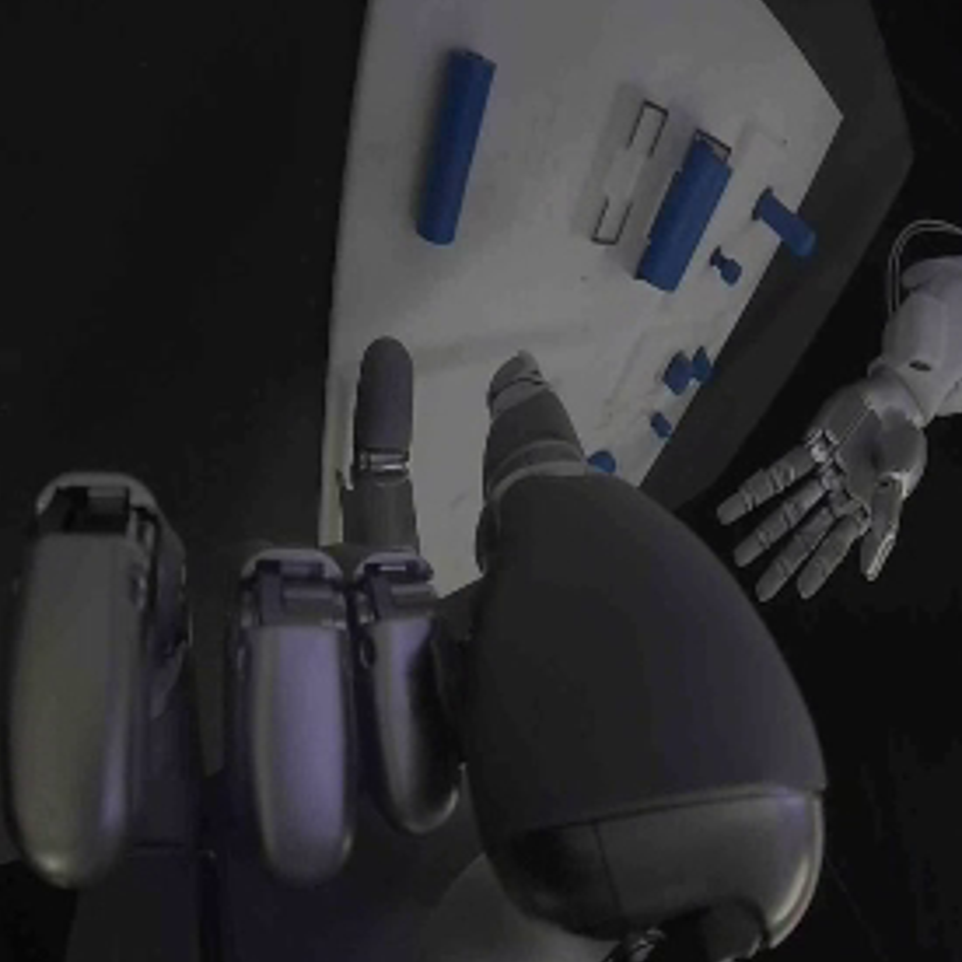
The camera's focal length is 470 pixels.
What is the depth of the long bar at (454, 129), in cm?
12.2
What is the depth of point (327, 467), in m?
0.20
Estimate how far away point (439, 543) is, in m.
0.29
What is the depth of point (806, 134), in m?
0.24
